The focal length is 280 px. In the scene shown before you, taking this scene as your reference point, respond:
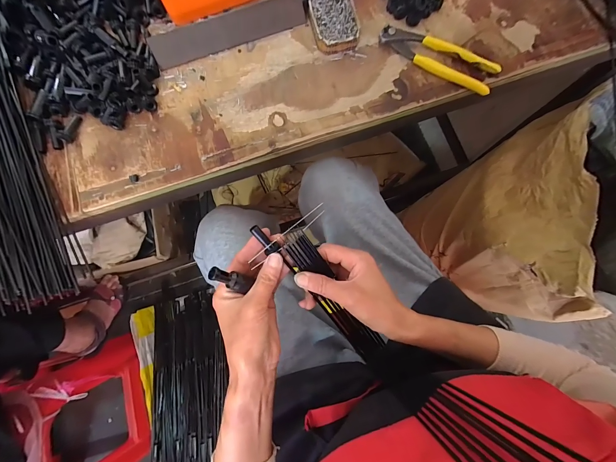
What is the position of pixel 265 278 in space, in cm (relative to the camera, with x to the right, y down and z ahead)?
(-4.4, 4.9, 28.4)

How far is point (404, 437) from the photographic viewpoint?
0.225 meters

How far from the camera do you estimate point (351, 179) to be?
1.410 feet

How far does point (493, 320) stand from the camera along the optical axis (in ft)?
3.254

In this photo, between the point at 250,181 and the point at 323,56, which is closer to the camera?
the point at 323,56

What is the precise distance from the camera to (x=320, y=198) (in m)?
0.437

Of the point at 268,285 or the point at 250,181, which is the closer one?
the point at 268,285

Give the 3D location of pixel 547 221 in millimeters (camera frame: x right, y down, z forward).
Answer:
(401, -16, 461)

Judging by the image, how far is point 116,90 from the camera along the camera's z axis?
36.9cm

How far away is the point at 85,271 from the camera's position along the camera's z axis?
85.1 centimetres

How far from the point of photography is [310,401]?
1.232 ft

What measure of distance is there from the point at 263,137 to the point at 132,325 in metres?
0.911

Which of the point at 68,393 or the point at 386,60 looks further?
the point at 68,393

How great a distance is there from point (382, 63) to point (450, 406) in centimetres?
40.9

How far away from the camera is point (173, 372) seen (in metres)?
0.948

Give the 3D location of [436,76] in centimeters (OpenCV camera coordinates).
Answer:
(17.5, -21.0, 37.5)

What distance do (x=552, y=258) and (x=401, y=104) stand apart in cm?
35.3

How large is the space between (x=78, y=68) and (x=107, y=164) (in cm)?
14.0

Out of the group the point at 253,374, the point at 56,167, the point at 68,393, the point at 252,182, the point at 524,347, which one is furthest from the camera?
the point at 252,182

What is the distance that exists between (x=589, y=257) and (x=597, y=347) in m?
0.533

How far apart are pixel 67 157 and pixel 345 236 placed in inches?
15.75

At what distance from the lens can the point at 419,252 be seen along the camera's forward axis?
1.444 ft

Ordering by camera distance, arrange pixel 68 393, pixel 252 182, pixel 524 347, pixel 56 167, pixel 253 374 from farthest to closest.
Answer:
pixel 252 182 > pixel 68 393 > pixel 56 167 > pixel 524 347 > pixel 253 374
